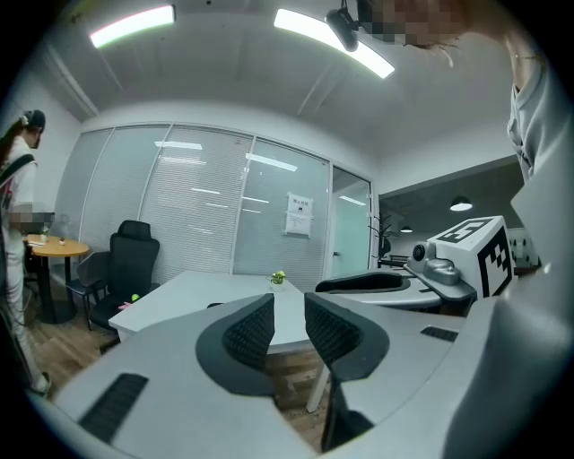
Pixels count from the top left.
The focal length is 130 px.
What's the camera's distance to the surface at (205, 203)?
A: 4 feet
B: 9 feet
A
What's the camera's distance to the surface at (313, 270)?
A: 5 feet
B: 3 feet
C: 10 feet
D: 20 feet
A
What's the camera's distance to the surface at (218, 151)?
A: 4 feet
B: 2 feet
A
What's the camera's distance to the surface at (193, 222)?
A: 2 feet
B: 1 foot
C: 7 feet
D: 4 feet
D
What's the camera's distance to the surface at (246, 114)?
A: 8 feet
B: 5 feet
B
What's the camera's distance to the surface at (188, 142) in feet? A rough figure will do.
4 feet
does the camera sit more than 2 feet from the surface at (232, 116)
A: No
B: Yes
B
